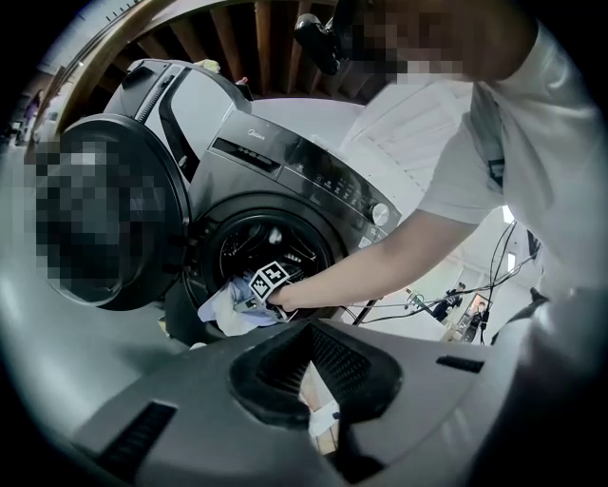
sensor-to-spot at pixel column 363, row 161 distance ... 285.9 cm
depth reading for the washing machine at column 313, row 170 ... 32.5 cm
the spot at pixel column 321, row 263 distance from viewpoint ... 41.3 cm
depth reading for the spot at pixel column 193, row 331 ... 40.3 cm
